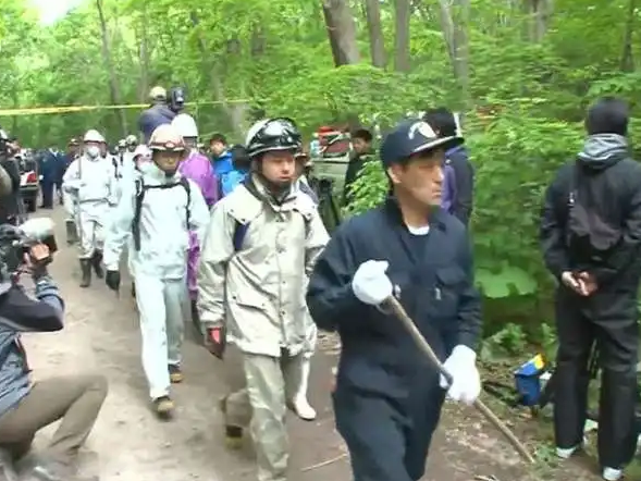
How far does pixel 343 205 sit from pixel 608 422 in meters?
5.48

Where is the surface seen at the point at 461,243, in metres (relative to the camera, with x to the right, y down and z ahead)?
(0.60, 0.01, 3.89)

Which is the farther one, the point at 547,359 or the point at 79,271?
the point at 79,271

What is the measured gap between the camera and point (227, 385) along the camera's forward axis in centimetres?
735

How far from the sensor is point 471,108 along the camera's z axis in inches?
341

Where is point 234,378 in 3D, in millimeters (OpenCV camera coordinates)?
(-705, 1128, 7540)

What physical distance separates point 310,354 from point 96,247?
6.66m

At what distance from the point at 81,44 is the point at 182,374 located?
40.0 m

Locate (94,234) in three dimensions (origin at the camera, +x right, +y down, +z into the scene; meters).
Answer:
(-2.86, -0.08, 11.60)

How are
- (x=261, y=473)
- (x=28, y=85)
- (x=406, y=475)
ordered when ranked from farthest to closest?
(x=28, y=85), (x=261, y=473), (x=406, y=475)

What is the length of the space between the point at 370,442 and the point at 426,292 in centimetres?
64

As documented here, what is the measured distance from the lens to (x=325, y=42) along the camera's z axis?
16801mm

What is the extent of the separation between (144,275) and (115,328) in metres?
2.71

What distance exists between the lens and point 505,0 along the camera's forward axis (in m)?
12.5

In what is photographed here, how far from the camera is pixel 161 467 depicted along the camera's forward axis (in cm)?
575

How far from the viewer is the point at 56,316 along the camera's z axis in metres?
5.09

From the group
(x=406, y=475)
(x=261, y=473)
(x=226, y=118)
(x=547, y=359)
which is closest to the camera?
(x=406, y=475)

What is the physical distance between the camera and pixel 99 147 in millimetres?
12236

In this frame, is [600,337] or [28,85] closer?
[600,337]

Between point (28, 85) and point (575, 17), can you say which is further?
point (28, 85)

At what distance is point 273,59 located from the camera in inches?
620

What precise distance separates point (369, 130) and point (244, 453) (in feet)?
16.9

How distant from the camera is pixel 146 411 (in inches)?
263
